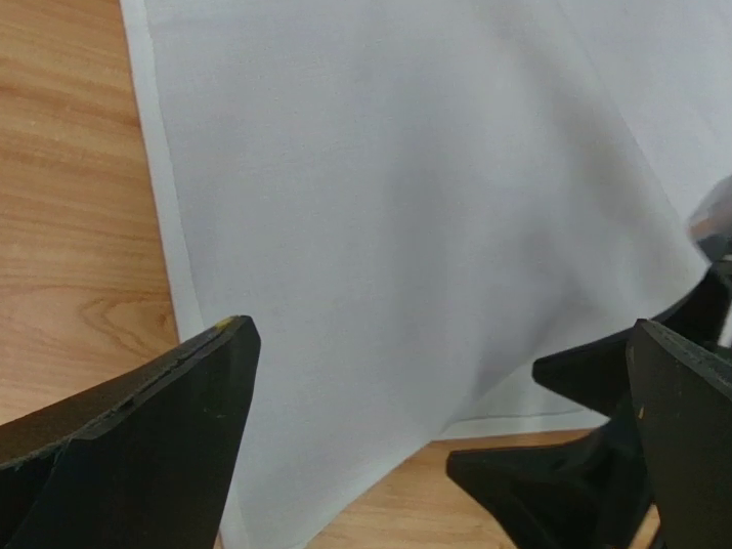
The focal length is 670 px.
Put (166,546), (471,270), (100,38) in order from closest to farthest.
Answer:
1. (166,546)
2. (100,38)
3. (471,270)

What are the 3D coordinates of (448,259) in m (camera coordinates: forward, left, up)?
(0.344, -0.044, 0.008)

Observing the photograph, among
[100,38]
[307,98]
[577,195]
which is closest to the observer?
[100,38]

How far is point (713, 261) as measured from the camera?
0.607 feet

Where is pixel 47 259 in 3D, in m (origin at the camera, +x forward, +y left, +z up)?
(0.286, 0.128, 0.006)

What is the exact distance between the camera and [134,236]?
296 millimetres

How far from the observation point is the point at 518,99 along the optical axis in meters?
0.360

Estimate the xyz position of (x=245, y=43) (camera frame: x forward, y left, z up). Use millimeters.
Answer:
(313, 55, 107)

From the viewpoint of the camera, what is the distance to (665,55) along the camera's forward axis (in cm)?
39.6

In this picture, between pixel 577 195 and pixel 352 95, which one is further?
pixel 577 195

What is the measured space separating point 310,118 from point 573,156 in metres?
0.154

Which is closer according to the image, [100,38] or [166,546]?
[166,546]

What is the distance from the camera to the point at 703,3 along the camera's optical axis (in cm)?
40.8

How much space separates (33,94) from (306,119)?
0.113 meters

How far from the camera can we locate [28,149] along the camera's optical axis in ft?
0.933

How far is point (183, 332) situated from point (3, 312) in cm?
6.8

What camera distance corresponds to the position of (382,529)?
32.9 cm

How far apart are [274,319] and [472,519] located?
148 mm

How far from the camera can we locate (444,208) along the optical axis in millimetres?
344

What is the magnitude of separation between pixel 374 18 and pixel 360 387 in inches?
7.25

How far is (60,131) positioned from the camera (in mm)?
288

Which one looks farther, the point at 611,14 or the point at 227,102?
the point at 611,14

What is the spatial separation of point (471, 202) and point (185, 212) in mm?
143
